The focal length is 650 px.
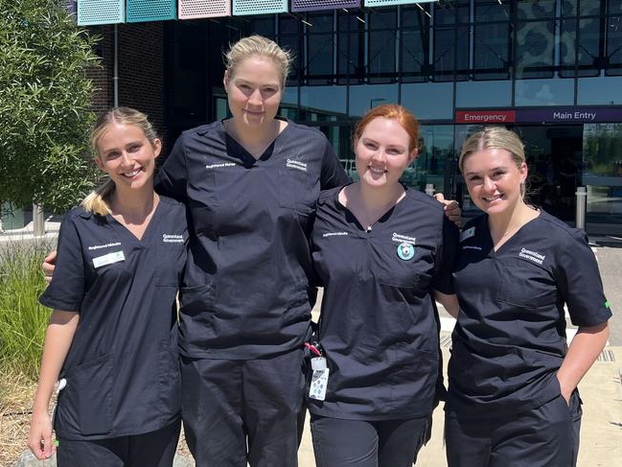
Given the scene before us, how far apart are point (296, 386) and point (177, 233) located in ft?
2.57

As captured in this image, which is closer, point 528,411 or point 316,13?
point 528,411

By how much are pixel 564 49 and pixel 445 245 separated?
15.0 meters

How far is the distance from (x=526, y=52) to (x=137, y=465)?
52.4 ft

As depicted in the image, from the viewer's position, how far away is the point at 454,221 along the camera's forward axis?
9.03 ft

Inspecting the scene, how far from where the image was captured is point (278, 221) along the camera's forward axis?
262cm

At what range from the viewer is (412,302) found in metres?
2.59

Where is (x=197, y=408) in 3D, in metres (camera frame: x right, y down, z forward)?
(-0.45, 0.70, 2.61)

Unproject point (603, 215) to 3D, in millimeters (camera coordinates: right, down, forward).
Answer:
(7416, -462, 16537)

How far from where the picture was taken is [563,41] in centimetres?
1589

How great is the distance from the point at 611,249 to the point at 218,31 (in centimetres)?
1215

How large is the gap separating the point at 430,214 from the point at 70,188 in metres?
3.23

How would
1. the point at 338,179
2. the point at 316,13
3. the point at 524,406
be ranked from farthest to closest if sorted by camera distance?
1. the point at 316,13
2. the point at 338,179
3. the point at 524,406

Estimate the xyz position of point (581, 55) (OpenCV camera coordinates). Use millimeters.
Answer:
(6530, -4307, 15747)

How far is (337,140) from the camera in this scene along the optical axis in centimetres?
1750

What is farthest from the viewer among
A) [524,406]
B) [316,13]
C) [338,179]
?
[316,13]

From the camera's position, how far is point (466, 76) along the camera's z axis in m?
16.6

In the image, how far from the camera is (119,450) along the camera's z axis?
2.48m

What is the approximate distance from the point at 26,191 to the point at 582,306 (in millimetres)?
4088

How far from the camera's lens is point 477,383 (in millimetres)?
2477

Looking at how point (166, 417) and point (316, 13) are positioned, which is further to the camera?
point (316, 13)

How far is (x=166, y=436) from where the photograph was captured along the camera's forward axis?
8.43 feet

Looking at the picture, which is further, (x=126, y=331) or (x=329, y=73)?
(x=329, y=73)
